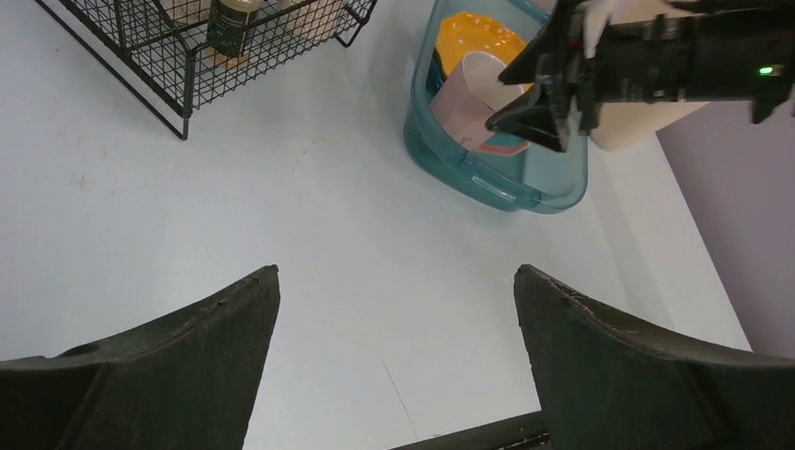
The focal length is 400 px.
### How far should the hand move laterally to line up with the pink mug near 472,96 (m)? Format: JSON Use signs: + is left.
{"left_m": -0.076}

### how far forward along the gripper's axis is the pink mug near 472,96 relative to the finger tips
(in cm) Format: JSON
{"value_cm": 28.1}

